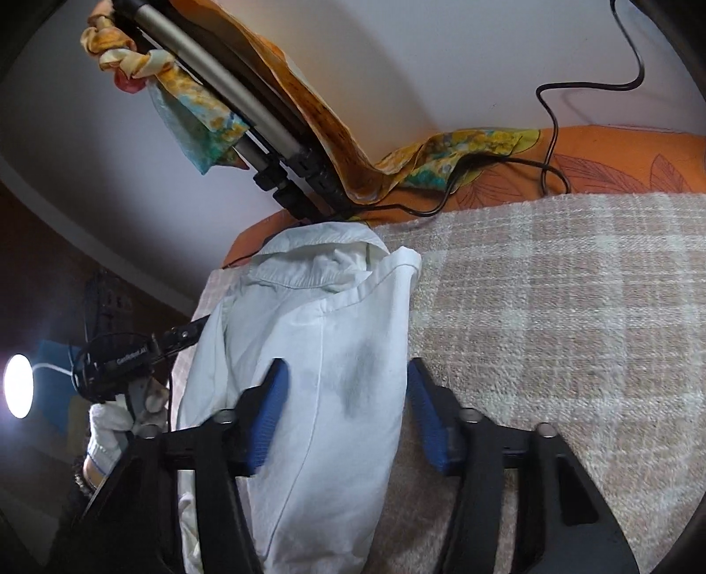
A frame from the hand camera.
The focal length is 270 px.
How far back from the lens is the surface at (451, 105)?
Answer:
14.8 cm
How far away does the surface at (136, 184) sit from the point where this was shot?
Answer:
41.1 cm
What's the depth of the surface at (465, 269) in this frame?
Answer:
12.5 cm
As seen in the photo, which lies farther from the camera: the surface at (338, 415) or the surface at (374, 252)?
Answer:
the surface at (374, 252)
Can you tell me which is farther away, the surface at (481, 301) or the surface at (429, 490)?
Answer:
the surface at (481, 301)
